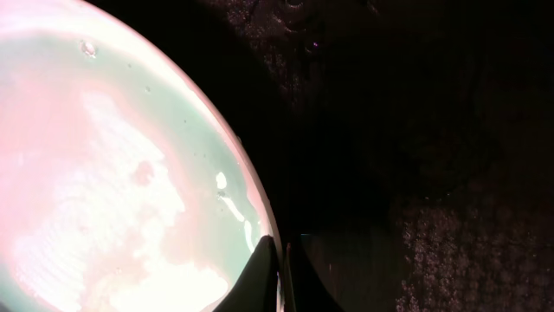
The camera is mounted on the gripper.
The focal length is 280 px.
**Question:** camera to the spot at <336, 55> distance pls
Answer in cm.
**Answer:** Around 8.6 cm.

**Question:** Which object lies further away from the lens, the spot at <110, 42> or the spot at <41, 189>?
**Answer:** The spot at <41, 189>.

**Question:** What's the camera's distance to the spot at <550, 118>, in cm?
**Answer:** Around 8.0 cm.

**Question:** Figure out whether the spot at <157, 222> or the spot at <390, 30> is nearer the camera.
**Answer:** The spot at <390, 30>.

**Question:** Depth of the spot at <391, 76> from the viewer, in cm?
**Answer:** Around 8.5 cm.

**Question:** In three-dimensional space, how far apart are the spot at <157, 222> and the spot at <550, 118>, in cm?
**Answer:** Around 13.7 cm.

